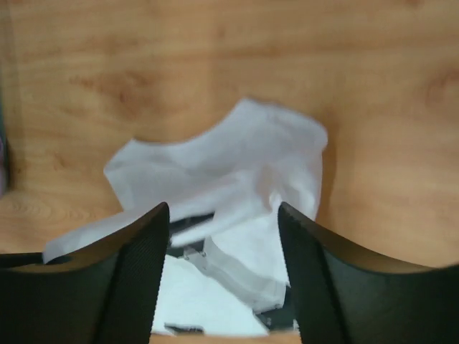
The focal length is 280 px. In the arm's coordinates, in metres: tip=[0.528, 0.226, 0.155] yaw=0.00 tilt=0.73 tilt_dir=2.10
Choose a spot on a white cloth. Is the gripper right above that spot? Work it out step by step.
White cloth: pixel (257, 160)
Going straight down, the gripper lands at: (274, 167)
Offset right in the image ~ -0.023 m
Offset up in the image ~ -0.001 m
Image right, in the arm's axes = (cos(yaw), sin(yaw)) = (cos(0.00), sin(0.00)) = (1.000, 0.000)
Image up, in the arm's axes = (-sin(yaw), cos(yaw)) = (0.000, 1.000)
Move = offset right * image right + offset up * image up = -0.023 * (1.000, 0.000) + (-0.001) * (0.000, 1.000) = (-0.023, -0.001) m
Goal = tip + move = (0.528, 0.226) + (-0.023, -0.001) = (0.505, 0.225) m
Length of the move = sqrt((-0.023)**2 + (-0.001)**2) = 0.023 m
Lined up (within 0.02 m)? 0.023 >= 0.02, so no
